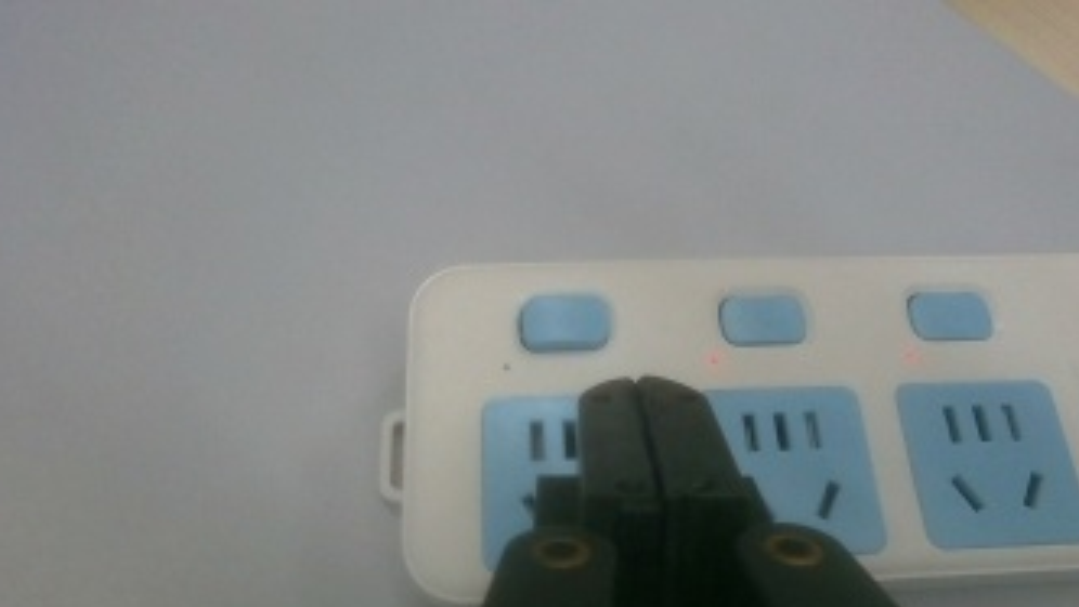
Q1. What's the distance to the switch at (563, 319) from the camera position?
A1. 14.6 cm

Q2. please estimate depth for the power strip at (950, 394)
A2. 14.7 cm

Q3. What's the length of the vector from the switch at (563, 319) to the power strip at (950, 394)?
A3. 8.2 cm

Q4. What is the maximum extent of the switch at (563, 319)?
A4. 1.8 cm

